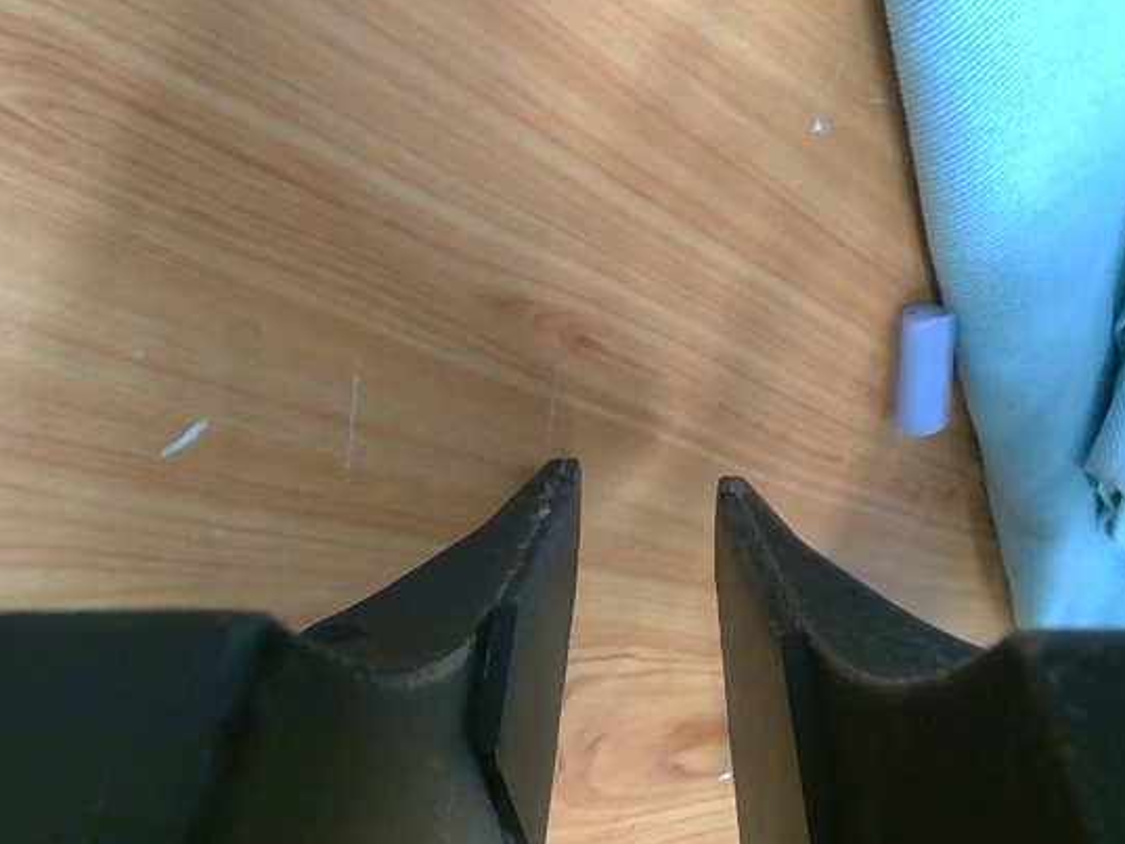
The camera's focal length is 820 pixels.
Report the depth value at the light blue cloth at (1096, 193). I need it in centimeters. 18.7 centimeters
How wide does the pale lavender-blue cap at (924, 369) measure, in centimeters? 1.4 centimeters
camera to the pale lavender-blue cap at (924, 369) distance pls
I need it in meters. 0.198 meters
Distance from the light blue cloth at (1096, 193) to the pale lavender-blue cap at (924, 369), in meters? 0.055 meters
